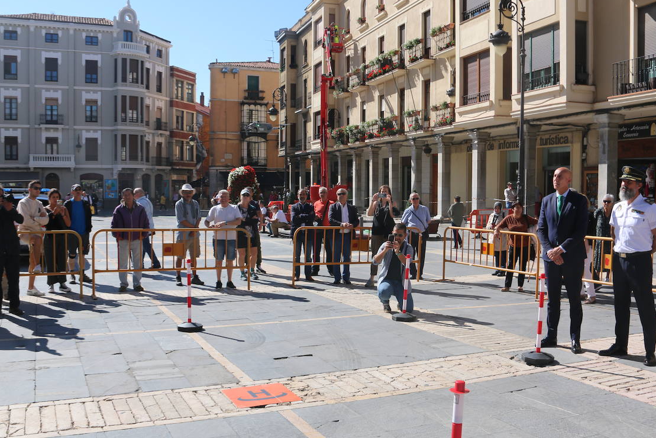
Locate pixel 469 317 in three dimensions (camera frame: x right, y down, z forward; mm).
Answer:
(2068, 1434, 9731)

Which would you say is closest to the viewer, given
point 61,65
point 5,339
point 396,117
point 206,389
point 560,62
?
point 206,389

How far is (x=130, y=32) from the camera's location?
6215 centimetres

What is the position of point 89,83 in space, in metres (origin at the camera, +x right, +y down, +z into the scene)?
(-21.57, -12.20, 61.19)

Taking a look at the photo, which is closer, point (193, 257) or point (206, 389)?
point (206, 389)

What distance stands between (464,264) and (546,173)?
15343 mm

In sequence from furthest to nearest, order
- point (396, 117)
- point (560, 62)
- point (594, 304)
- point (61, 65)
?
point (61, 65) > point (396, 117) > point (560, 62) > point (594, 304)

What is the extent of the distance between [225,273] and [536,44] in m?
14.2

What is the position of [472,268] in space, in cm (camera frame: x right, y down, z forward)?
(343, 117, 1580)

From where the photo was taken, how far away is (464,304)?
1082 centimetres

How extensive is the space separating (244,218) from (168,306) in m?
3.19

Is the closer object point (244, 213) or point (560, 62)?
point (244, 213)

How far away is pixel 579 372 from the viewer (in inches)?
269

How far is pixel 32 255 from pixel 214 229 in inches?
121

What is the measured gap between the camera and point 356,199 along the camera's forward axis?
145ft

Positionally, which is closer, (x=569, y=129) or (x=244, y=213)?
(x=244, y=213)

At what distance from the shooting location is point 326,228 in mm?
12806

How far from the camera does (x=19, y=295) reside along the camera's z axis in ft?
36.5

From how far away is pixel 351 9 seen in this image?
4225cm

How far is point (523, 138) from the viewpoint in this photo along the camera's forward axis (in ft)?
71.6

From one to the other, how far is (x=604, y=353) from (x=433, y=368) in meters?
2.05

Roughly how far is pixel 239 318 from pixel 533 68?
17.3 m

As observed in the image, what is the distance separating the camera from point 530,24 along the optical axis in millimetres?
23215
